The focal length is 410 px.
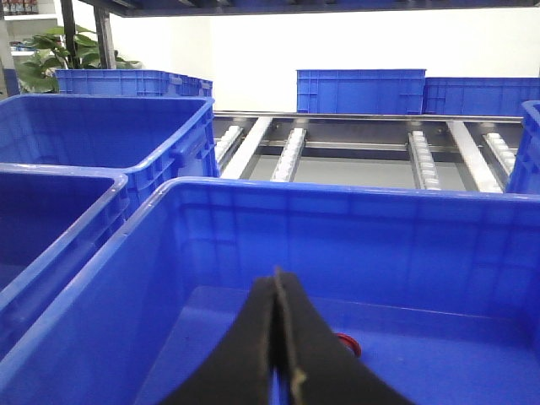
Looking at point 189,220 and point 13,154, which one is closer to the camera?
point 189,220

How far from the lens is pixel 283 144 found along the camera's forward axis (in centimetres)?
112.0

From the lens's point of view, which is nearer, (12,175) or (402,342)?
(402,342)

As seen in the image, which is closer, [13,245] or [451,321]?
[451,321]

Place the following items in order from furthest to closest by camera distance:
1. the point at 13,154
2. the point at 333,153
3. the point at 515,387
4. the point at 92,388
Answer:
the point at 333,153 → the point at 13,154 → the point at 515,387 → the point at 92,388

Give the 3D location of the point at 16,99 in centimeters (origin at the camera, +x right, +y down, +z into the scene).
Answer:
(-50.3, -18.8, 84.1)

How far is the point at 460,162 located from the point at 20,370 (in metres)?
0.88

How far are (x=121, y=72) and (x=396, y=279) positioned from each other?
4.582ft

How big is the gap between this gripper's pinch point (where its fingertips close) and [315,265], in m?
0.39

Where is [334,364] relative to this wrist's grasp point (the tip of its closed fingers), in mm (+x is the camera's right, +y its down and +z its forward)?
(8, -3, -45)

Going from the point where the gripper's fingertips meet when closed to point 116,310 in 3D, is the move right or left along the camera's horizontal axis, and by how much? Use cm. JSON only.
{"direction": "left", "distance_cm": 13.8}

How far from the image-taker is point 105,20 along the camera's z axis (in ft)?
6.65

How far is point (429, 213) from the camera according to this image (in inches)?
17.32

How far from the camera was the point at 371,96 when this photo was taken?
143.2 centimetres

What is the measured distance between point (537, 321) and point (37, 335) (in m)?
0.48

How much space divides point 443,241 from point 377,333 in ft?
0.42

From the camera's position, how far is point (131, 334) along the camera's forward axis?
40.3 centimetres

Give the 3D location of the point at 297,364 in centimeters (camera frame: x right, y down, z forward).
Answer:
(0.5, 3.0, 7.2)

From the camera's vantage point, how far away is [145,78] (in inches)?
61.41

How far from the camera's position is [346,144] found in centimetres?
110.3

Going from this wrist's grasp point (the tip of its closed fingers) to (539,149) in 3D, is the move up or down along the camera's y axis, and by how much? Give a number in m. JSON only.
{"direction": "up", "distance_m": 0.093}

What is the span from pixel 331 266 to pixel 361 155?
63.3 cm

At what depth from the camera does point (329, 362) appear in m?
0.07

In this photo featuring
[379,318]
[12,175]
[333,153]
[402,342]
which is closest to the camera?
[402,342]

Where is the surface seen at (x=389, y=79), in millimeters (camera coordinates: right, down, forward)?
(410, -381, 1405)

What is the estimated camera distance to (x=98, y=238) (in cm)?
43.7

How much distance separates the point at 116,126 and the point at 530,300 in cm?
75.2
